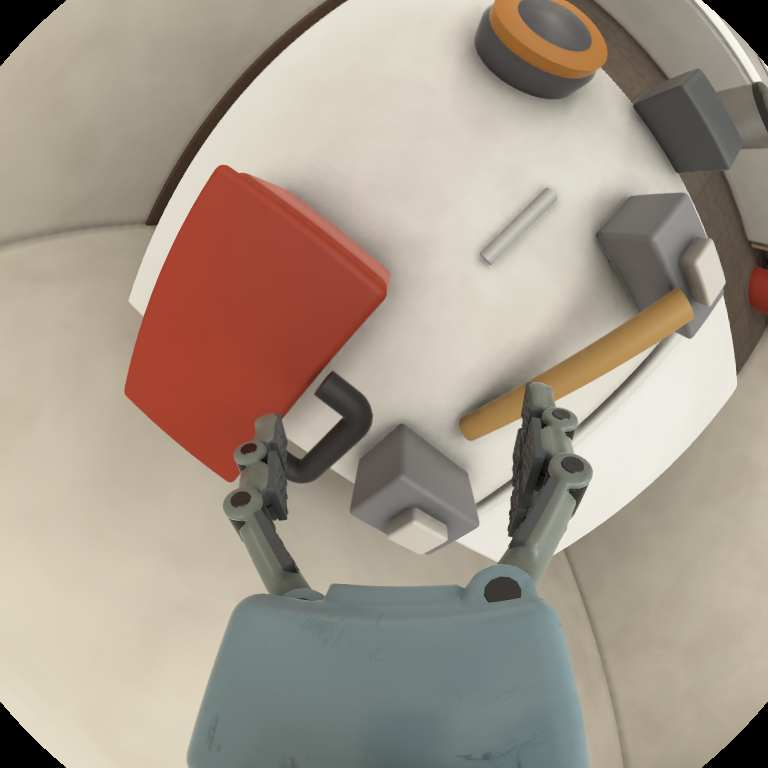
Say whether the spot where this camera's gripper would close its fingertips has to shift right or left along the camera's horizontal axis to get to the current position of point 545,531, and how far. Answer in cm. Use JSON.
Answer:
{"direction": "right", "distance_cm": 3.1}

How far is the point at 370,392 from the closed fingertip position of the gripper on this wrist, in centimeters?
17.8

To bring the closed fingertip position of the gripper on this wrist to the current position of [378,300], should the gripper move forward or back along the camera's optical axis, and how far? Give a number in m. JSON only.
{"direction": "forward", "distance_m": 0.021}

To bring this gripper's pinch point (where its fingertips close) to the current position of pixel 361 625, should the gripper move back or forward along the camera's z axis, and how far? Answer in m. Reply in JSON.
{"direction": "back", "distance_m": 0.103}

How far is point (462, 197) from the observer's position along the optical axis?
0.23 meters

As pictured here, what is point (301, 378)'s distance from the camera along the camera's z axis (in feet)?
0.62

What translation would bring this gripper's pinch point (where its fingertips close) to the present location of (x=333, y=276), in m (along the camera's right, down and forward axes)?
(-0.036, -0.081, 0.015)

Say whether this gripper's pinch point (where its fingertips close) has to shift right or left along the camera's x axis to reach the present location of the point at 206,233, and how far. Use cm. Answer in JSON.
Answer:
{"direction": "left", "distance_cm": 11.8}

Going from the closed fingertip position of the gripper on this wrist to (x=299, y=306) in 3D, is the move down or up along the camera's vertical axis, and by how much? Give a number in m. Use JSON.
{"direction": "up", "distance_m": 0.066}

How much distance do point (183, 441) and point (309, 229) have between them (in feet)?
0.68

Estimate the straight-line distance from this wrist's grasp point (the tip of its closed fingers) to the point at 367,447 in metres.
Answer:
0.22

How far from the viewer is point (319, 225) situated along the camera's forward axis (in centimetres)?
17.7

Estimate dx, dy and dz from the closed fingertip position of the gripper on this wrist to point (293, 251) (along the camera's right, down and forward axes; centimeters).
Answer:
(-5.9, -9.5, 0.9)

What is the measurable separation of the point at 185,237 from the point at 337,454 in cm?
18.0

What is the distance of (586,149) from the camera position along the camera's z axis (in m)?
0.19

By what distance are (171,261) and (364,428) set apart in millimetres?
175

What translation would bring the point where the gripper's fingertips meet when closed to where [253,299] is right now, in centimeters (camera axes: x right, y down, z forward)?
(-8.7, -7.2, 2.2)

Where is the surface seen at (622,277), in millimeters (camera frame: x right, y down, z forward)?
(253, -113, 234)

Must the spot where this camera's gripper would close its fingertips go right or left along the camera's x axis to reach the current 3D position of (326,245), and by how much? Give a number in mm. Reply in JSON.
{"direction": "left", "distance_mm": 40}

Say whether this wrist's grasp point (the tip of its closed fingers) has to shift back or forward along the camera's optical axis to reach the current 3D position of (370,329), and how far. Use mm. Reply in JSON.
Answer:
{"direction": "forward", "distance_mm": 145}
